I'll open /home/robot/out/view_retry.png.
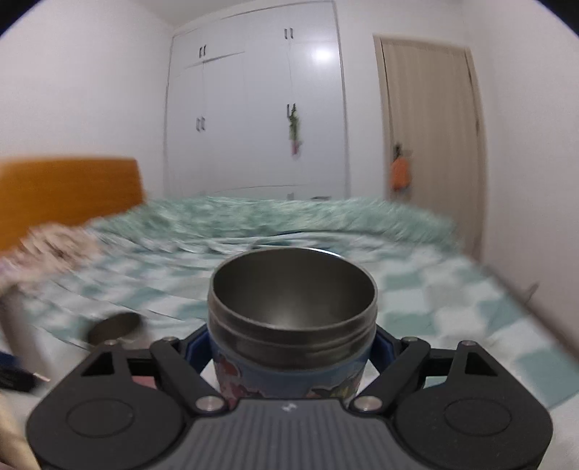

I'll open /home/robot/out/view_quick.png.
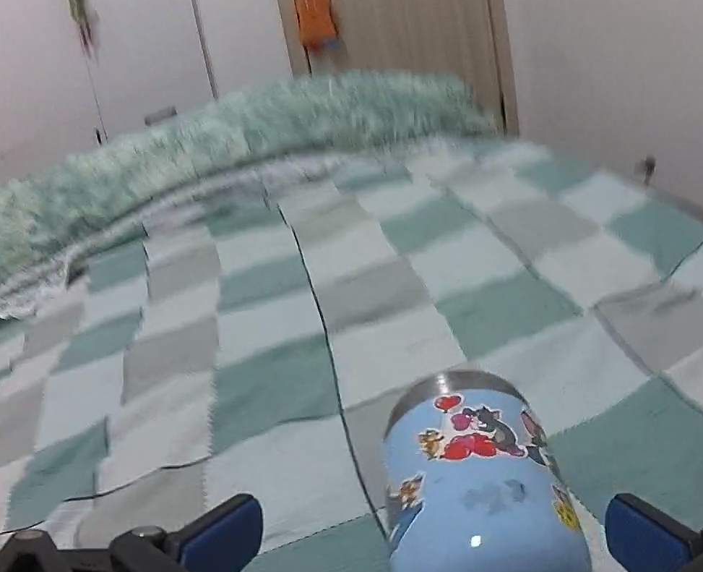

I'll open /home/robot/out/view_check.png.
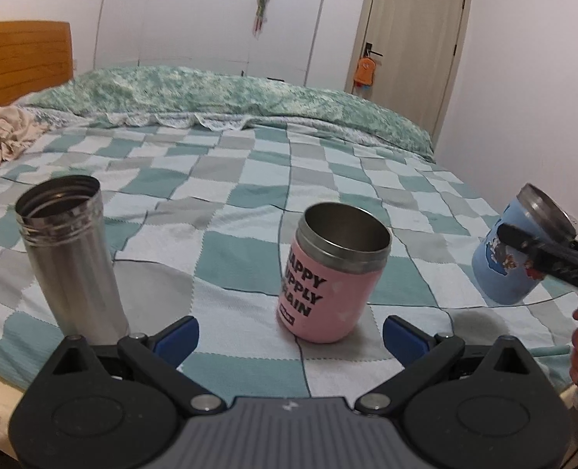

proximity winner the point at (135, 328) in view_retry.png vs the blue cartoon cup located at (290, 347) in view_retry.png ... the blue cartoon cup located at (290, 347) in view_retry.png
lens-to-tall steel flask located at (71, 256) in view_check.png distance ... 0.5 ft
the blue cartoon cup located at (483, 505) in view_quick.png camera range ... 0.6 ft
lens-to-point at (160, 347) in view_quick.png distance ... 1.7 ft
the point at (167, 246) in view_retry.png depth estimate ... 3.3 ft
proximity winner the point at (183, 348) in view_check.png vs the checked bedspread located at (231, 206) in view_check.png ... the point at (183, 348) in view_check.png
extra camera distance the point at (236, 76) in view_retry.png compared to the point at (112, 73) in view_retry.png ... 2.0 ft
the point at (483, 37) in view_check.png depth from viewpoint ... 5.0 ft
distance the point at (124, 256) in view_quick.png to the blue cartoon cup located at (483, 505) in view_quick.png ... 2.4 ft
